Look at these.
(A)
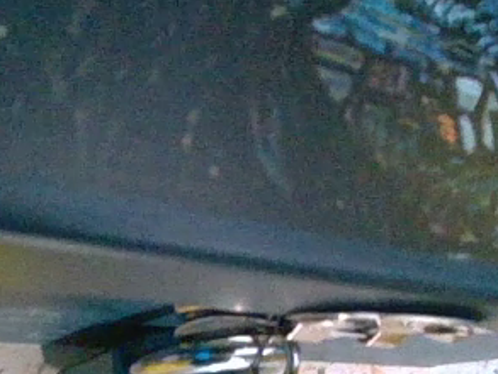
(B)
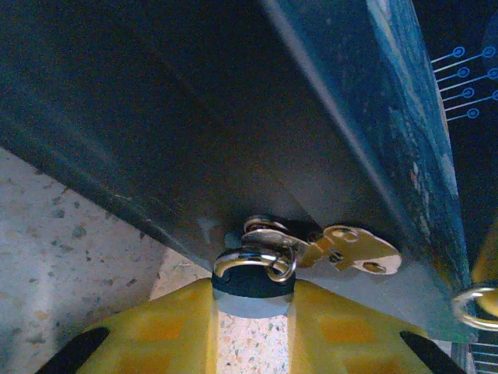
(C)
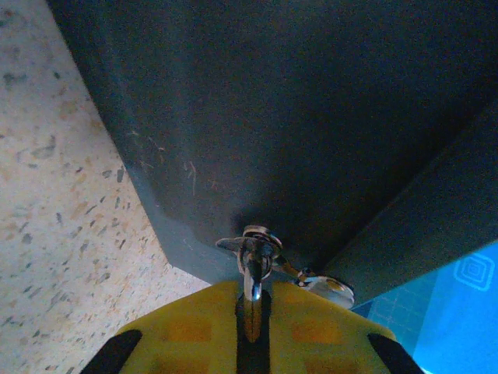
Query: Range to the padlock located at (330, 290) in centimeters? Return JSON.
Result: {"answer_cm": 9}
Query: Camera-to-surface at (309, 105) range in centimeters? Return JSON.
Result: {"answer_cm": 5}
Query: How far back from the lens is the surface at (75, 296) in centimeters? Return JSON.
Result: {"answer_cm": 9}
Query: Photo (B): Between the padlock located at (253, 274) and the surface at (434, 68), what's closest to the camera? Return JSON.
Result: {"answer": "padlock located at (253, 274)"}
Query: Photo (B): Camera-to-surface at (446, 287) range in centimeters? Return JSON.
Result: {"answer_cm": 8}
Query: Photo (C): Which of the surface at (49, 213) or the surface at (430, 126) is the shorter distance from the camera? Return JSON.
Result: {"answer": "surface at (430, 126)"}
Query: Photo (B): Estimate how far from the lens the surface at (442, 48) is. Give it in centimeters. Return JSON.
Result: {"answer_cm": 54}
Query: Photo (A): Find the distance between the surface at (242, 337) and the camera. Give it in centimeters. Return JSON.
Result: {"answer_cm": 8}
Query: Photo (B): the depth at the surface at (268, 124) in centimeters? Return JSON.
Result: {"answer_cm": 4}
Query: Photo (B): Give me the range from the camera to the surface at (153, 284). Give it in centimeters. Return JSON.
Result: {"answer_cm": 9}
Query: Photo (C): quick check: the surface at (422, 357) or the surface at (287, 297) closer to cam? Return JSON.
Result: {"answer": "surface at (287, 297)"}
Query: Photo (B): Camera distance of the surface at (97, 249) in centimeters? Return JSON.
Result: {"answer_cm": 8}
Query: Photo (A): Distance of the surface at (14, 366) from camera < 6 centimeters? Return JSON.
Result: {"answer": false}
